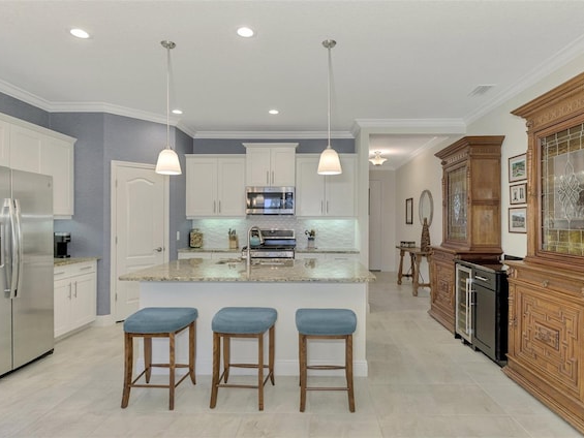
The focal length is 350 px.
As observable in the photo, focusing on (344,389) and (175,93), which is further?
(175,93)

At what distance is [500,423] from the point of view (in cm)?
240

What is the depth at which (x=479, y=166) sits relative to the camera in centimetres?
411

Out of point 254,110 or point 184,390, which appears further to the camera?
point 254,110

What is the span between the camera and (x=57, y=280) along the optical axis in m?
3.94

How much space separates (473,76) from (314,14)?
201cm

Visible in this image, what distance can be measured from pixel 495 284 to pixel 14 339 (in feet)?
14.7

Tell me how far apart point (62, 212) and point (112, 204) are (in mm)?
552

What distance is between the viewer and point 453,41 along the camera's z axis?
2871mm

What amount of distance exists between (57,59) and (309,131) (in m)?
3.56

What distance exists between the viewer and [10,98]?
4.03 metres

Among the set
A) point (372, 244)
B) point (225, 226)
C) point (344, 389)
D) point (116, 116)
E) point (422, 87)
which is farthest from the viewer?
point (372, 244)

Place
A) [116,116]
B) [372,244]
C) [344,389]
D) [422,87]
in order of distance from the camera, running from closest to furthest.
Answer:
[344,389]
[422,87]
[116,116]
[372,244]

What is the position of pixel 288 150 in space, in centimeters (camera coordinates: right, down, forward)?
(-5, -111, 566)

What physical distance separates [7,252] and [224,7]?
2748mm

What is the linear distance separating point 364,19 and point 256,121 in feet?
9.61

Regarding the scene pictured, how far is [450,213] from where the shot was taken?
4759 mm

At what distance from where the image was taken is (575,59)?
2.96 m

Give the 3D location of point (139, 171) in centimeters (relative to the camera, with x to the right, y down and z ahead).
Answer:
(-212, -65, 491)

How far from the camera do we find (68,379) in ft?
10.3

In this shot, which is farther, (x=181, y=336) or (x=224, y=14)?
(x=181, y=336)

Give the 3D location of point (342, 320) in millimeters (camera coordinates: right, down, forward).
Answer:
(373, 745, 2547)

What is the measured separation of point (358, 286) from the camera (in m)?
3.05
